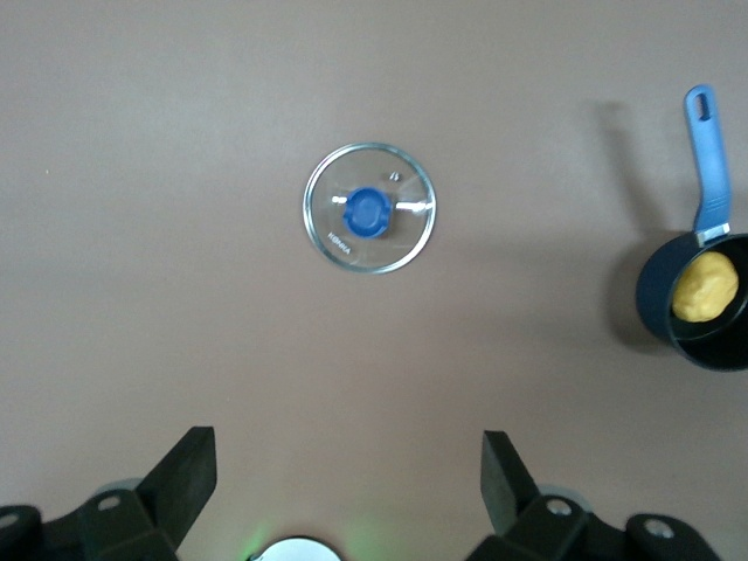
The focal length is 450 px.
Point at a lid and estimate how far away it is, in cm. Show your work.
Position in the image: (369, 201)
Opposite edges: (304, 208), (435, 208)
Span in pixels = 435 - 304 = 131 px
Physical span ≈ 17.3 cm
Distance = focal length * physical span / span in pixels = 450 * 17.3 / 131 = 59.4 cm
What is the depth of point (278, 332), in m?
0.640
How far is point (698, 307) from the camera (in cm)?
56.0
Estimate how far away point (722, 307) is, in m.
0.569
